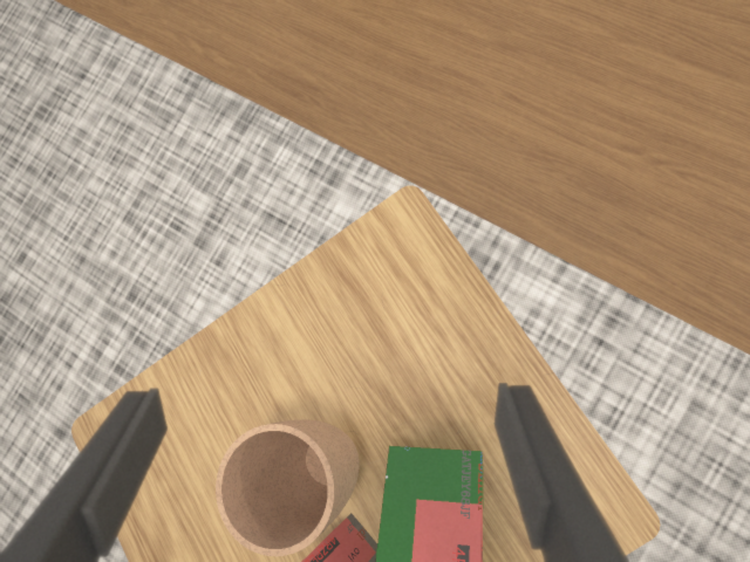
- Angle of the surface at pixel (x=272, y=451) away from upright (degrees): 7
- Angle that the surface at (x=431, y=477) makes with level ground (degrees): 30
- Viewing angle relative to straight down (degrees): 15
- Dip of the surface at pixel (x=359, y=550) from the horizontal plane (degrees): 67
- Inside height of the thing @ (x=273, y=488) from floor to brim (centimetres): 11.8
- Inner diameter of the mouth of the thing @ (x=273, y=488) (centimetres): 7.0
